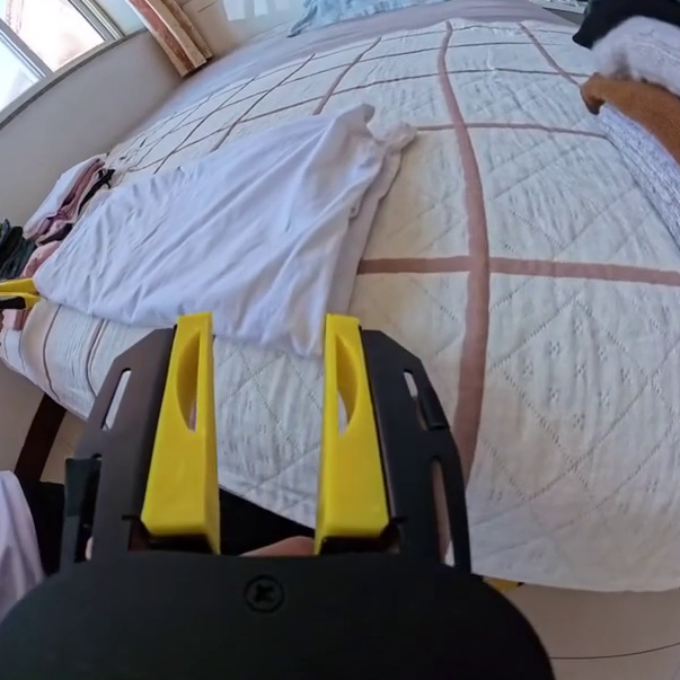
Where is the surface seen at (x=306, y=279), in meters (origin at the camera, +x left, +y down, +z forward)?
(0.020, -0.037, 0.191)

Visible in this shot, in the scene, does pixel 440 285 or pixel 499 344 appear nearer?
pixel 499 344

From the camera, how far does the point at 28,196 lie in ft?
2.737

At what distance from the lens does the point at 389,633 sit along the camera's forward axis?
3.9cm

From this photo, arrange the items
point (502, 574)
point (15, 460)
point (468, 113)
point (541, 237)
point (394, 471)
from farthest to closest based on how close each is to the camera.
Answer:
point (15, 460), point (468, 113), point (541, 237), point (502, 574), point (394, 471)

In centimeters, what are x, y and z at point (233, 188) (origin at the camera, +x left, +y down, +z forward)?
(10.5, -16.1, 29.9)

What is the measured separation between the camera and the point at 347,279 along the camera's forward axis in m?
0.202

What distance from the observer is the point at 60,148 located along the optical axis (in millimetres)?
922

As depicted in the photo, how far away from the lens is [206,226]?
282mm

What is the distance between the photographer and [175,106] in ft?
3.205

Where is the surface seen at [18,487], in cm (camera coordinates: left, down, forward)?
(40.2, 19.0, 23.3)

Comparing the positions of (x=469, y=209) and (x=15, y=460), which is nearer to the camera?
(x=469, y=209)

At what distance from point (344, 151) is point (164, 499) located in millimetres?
270

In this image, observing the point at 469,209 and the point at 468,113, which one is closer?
the point at 469,209

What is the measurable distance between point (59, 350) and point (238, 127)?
1.532ft

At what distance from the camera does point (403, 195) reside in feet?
0.760

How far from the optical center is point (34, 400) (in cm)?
95.8

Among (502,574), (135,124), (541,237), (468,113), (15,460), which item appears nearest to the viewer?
(502,574)

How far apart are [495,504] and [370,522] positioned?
0.355 feet

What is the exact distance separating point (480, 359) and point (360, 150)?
19.4cm

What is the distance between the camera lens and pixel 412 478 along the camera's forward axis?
0.071 meters

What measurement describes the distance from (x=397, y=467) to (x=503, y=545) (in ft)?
0.398

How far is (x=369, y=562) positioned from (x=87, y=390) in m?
0.383
